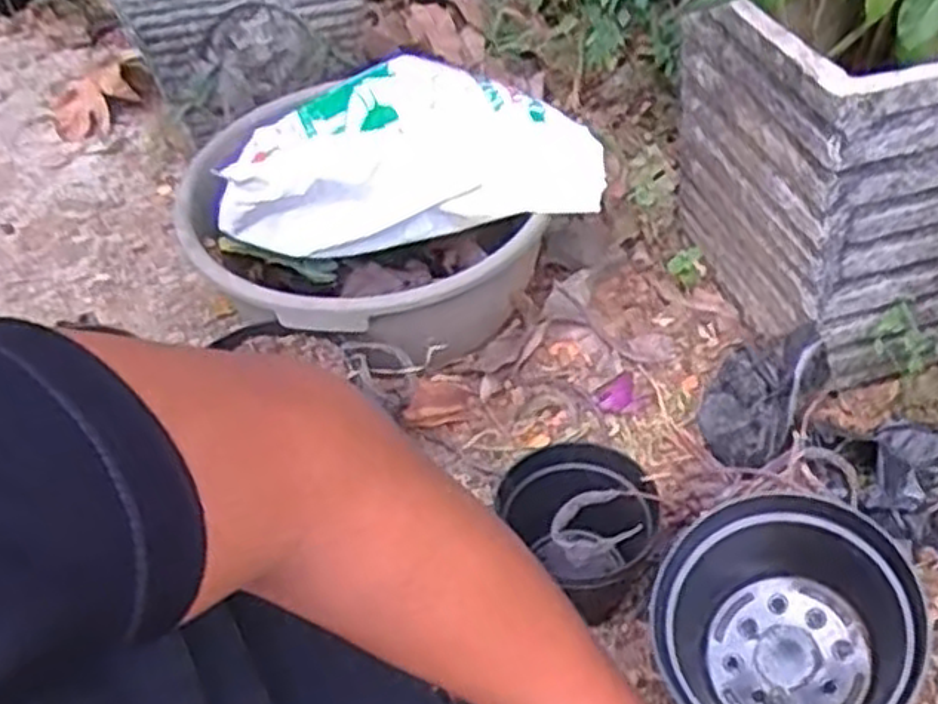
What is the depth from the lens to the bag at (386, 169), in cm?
101.5
